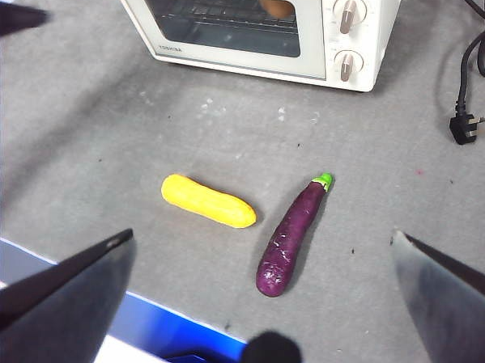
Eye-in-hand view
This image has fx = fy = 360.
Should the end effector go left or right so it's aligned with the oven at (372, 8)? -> That's right.
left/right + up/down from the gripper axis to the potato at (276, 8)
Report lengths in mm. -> Move 15 mm right and 92 mm up.
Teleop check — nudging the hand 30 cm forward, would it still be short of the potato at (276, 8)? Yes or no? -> Yes
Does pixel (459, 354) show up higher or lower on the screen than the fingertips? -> In the 2D image, pixel (459, 354) appears lower than the fingertips.
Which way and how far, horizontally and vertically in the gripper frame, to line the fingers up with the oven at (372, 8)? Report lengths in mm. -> Go 114 mm right and 89 mm up.
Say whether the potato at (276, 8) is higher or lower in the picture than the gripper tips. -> In the picture, the potato at (276, 8) appears higher than the gripper tips.
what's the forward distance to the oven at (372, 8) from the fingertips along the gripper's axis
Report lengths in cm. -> 30.7 cm in the pointing direction.
